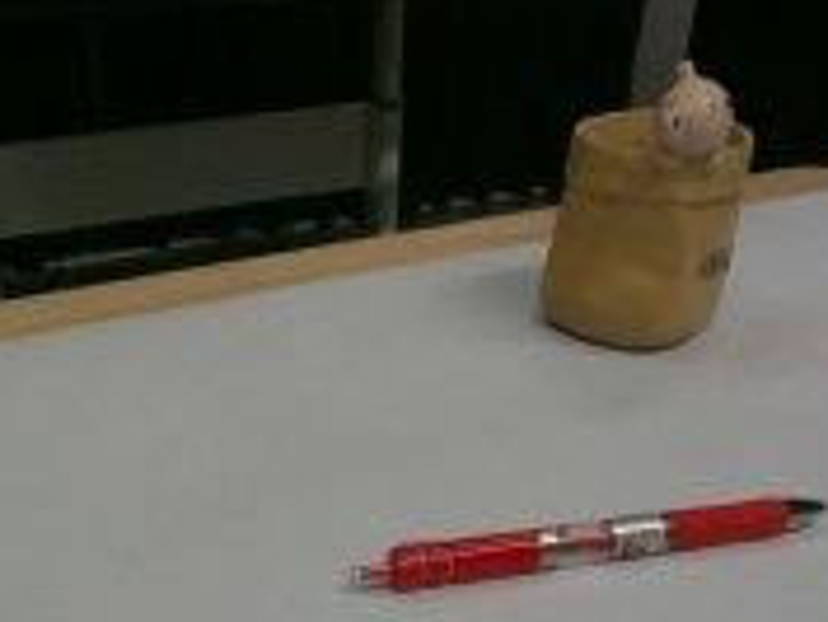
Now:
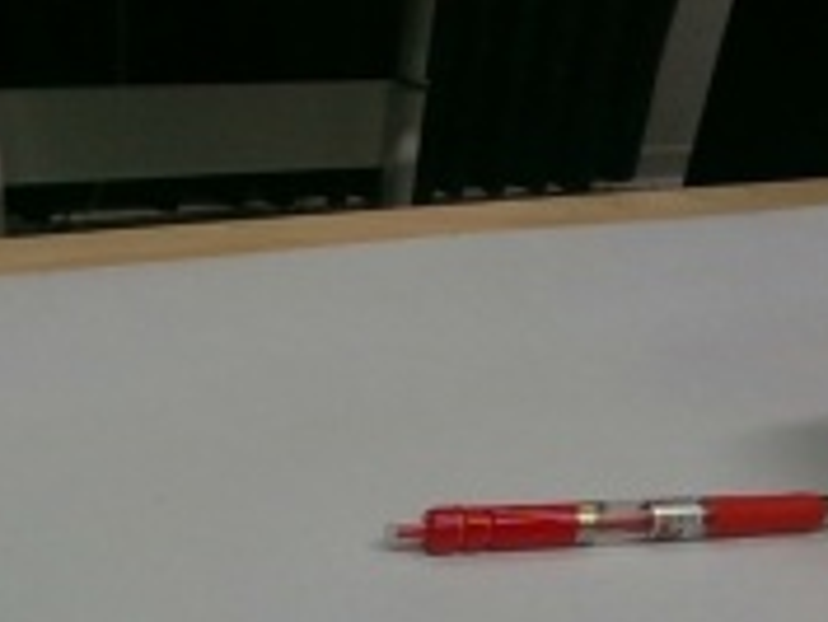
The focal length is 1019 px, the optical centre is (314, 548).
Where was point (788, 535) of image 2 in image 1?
[757, 541]
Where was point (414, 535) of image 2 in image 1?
[378, 575]
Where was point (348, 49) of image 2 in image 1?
[322, 75]
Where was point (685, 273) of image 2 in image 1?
hidden
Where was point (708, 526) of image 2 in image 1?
[671, 540]
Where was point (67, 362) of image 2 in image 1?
[42, 427]
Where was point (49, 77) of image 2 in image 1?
[30, 130]
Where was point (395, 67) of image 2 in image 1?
[369, 88]
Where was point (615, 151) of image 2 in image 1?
hidden
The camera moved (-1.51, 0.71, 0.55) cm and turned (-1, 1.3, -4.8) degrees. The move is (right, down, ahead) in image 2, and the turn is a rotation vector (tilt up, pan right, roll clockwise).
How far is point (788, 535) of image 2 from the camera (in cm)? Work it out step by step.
Match in image 1: (757, 541)
Lens distortion: small
Corrected for the turn = (757, 541) rotated by (1, -1.3, 4.8) degrees = (730, 559)
Shift in x = 730 - 788 = -58 px
Pixels from centre = 730 - 314 = 416 px
Depth = (focal length · move right - pixels from centre · move ahead) / shift = (1019 · (-1.51) - 416 · 0.55) / (-58) = (-1538.69 - 228.8) / (-58) = -1767.49 / (-58) = 30.5 cm
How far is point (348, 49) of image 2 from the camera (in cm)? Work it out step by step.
Match in image 1: (322, 75)
Lens distortion: small
Corrected for the turn = (322, 75) rotated by (1, -1.3, 4.8) degrees = (339, 55)
Shift in x = 339 - 348 = -9 px, too small to triangulate
Depth ≈ 184.8 cm
